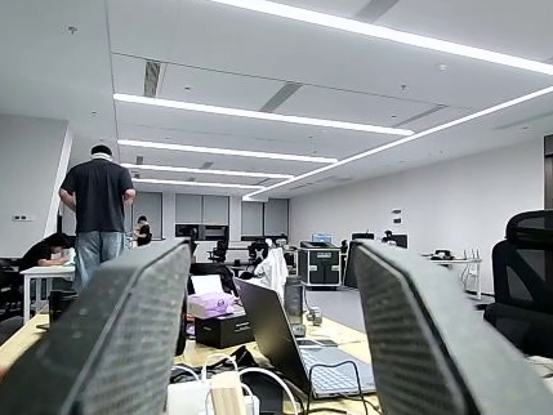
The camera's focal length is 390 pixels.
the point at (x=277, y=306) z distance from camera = 82 cm
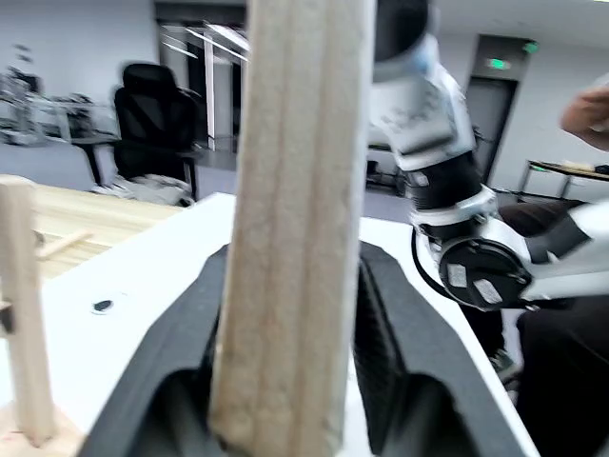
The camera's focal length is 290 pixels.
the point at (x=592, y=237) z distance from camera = 24 cm
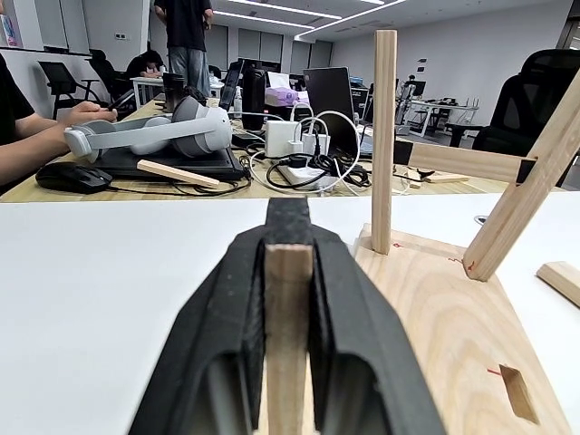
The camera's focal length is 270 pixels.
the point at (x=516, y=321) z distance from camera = 22 cm
